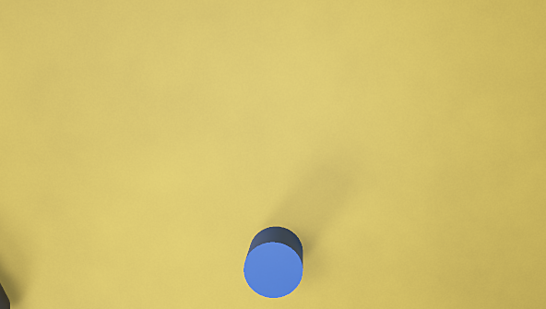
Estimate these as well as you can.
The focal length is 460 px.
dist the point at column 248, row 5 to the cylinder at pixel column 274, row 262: 11cm
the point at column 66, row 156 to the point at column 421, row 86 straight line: 16cm
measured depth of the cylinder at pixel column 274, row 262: 19cm
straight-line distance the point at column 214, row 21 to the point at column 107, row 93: 6cm
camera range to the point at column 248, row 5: 19cm
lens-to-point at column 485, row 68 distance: 19cm
